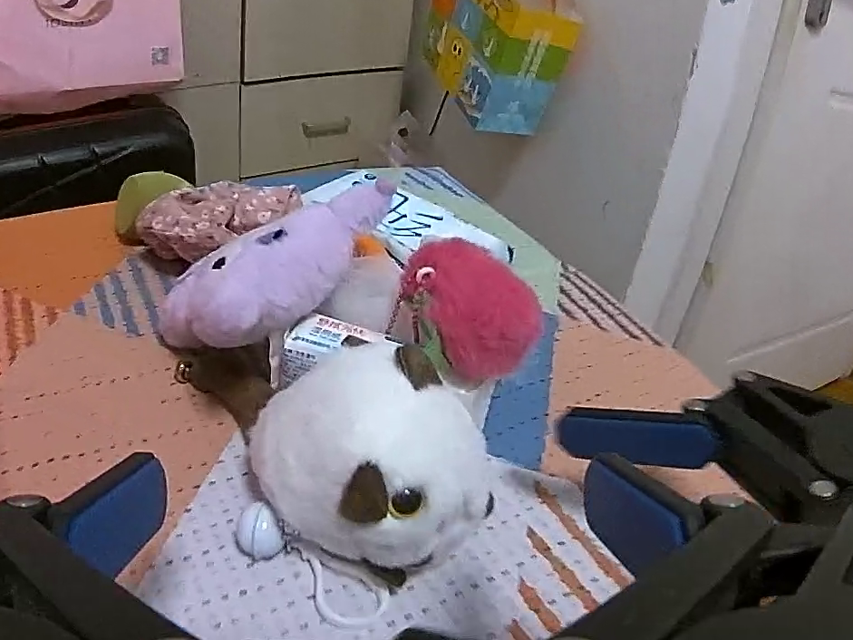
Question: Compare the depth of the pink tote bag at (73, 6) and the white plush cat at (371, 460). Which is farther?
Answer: the pink tote bag

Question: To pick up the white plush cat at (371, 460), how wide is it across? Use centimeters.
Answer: 6.9 cm

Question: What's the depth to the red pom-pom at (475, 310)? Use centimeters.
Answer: 23.7 cm

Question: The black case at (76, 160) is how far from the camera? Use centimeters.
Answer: 83.5 cm

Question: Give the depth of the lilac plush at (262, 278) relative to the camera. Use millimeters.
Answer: 250 mm

